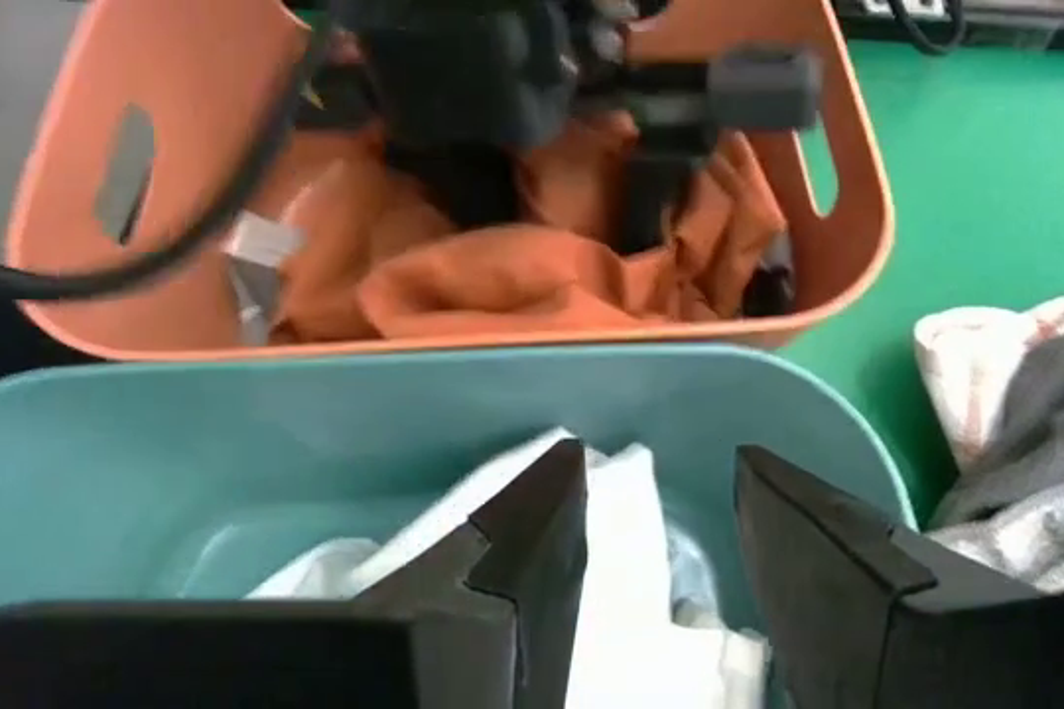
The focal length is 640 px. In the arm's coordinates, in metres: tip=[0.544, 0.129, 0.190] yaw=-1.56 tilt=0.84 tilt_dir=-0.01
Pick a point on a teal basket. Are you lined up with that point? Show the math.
Teal basket: at (201, 453)
Going straight down, the gripper lands at: (628, 579)
Gap right in the picture ≈ -0.153 m
Gap up in the picture ≈ 0.040 m
Picture right, in the arm's axes = (cos(yaw), sin(yaw)) = (cos(-1.56), sin(-1.56)) = (0.011, -1.000)
Picture up, in the arm's axes = (-sin(yaw), cos(yaw)) = (1.000, 0.011)
Move = gap right × picture right + gap up × picture up = -0.153 × (0.011, -1.000) + 0.040 × (1.000, 0.011) = (0.038, 0.153) m
Target = tip + move = (0.544, 0.129) + (0.038, 0.153) = (0.582, 0.282) m
Distance to move = √(0.038² + 0.153²) = 0.158 m
Lined up (within 0.02 m)? 0.158 ≥ 0.02, so no
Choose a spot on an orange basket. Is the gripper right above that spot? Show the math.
Orange basket: at (842, 217)
Going straight down, the gripper lands at: (628, 579)
Gap right in the picture ≈ 0.075 m
Gap up in the picture ≈ 0.114 m
Picture right, in the arm's axes = (cos(yaw), sin(yaw)) = (cos(-1.56), sin(-1.56)) = (0.011, -1.000)
Picture up, in the arm's axes = (-sin(yaw), cos(yaw)) = (1.000, 0.011)
Move = gap right × picture right + gap up × picture up = 0.075 × (0.011, -1.000) + 0.114 × (1.000, 0.011) = (0.115, -0.074) m
Target = tip + move = (0.544, 0.129) + (0.115, -0.074) = (0.659, 0.055) m
Distance to move = √(0.115² + (-0.074)²) = 0.137 m
Lined up (within 0.02 m)? 0.137 ≥ 0.02, so no
